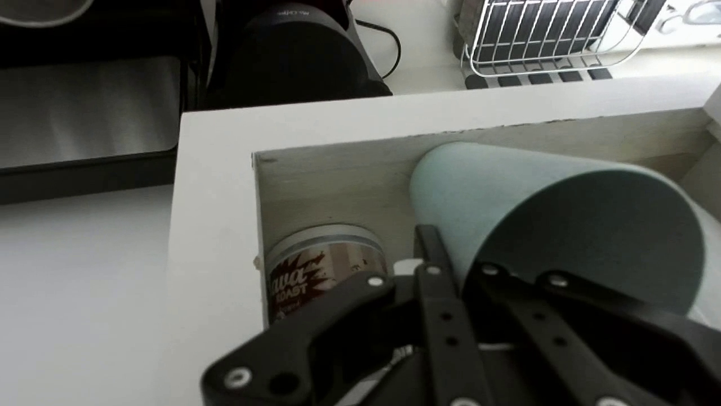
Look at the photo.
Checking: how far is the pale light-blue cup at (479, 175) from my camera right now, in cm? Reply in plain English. The pale light-blue cup at (479, 175) is at a depth of 17.1 centimetres.
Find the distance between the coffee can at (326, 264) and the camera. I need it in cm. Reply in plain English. Measured from the camera, the coffee can at (326, 264) is 26.8 centimetres away.
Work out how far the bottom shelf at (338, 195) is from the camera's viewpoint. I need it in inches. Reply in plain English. From the lens, the bottom shelf at (338, 195) is about 10.5 inches away.
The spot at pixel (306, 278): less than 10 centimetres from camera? no
